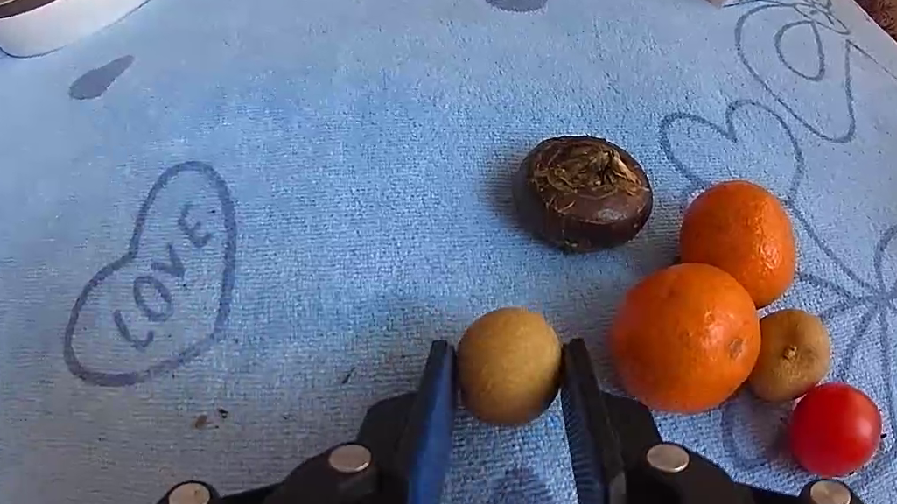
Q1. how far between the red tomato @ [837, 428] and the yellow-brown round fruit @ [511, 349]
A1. approx. 8.8 cm

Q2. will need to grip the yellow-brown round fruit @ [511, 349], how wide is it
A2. approx. 2.2 cm

